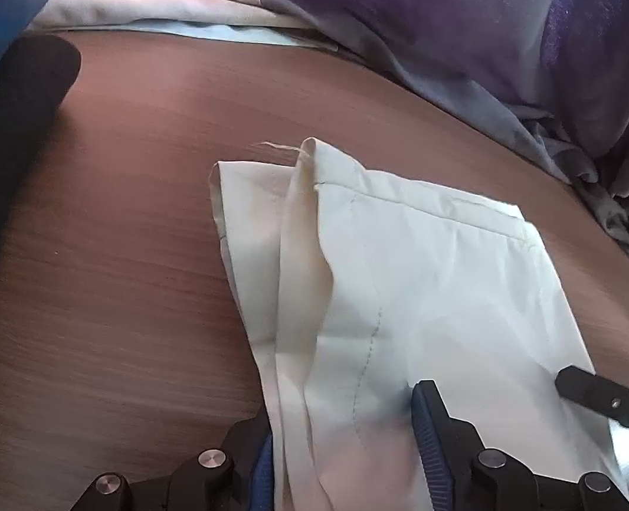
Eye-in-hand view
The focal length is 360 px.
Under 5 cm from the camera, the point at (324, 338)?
No
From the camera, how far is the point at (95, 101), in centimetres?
Roughly 17.5 cm
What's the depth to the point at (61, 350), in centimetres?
Roughly 10.4 cm
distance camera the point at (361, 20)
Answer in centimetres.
Roughly 29.6 cm
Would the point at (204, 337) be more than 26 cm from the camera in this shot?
No
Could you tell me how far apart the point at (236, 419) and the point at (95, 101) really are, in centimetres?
Roughly 19.3 cm
